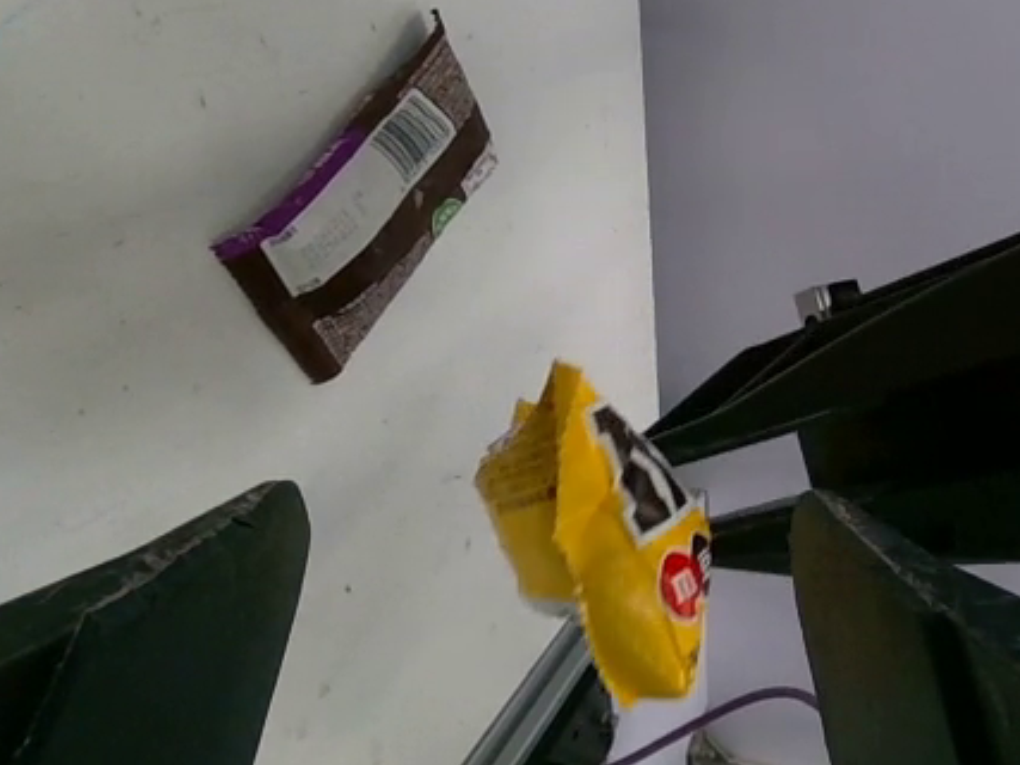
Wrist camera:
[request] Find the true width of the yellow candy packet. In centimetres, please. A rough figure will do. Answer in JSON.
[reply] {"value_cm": 4}
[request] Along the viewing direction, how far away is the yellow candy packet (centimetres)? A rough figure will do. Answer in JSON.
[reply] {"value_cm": 16}
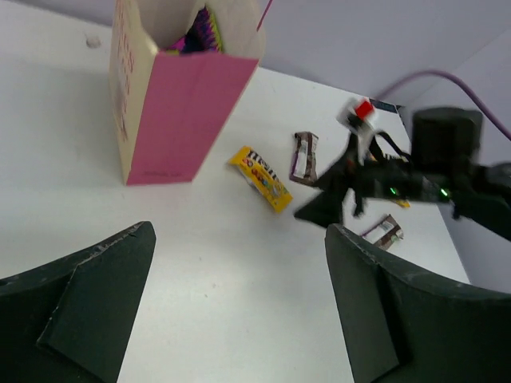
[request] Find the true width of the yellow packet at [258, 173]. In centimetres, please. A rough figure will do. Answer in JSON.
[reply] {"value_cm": 5}
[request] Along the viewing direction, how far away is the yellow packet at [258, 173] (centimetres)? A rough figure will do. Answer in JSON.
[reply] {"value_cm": 57}
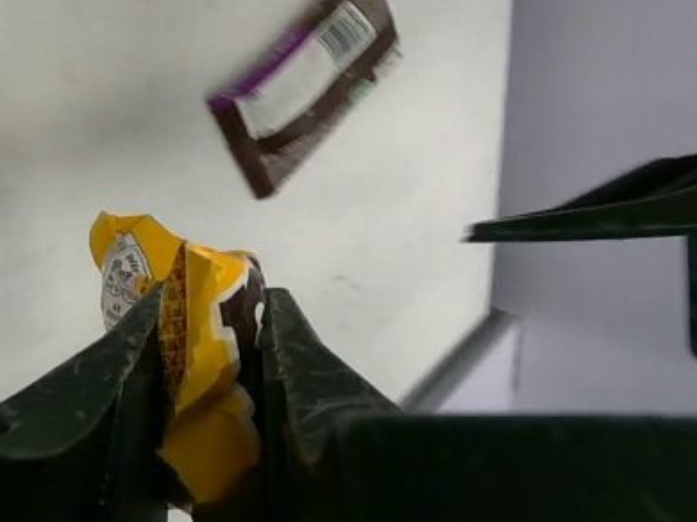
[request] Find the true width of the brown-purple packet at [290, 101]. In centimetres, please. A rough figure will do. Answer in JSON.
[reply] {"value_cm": 5}
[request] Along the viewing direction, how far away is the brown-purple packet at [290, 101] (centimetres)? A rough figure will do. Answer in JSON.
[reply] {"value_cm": 32}
